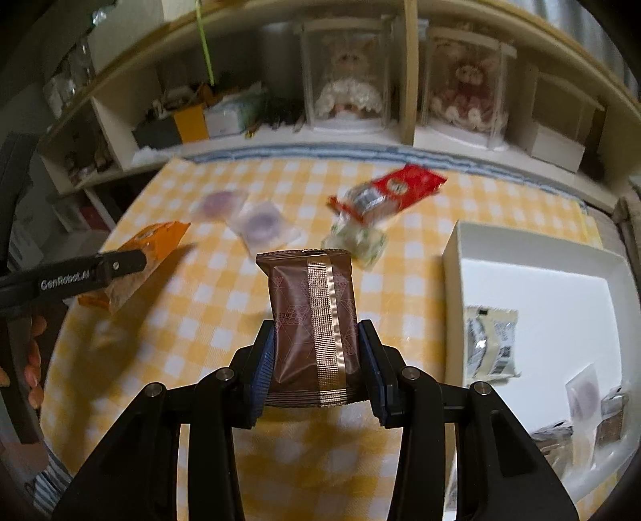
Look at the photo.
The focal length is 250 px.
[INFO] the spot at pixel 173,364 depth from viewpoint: 18 cm
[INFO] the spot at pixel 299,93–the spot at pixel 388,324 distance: 58 cm
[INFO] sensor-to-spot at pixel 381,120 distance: 37 cm
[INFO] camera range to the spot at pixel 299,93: 51 cm
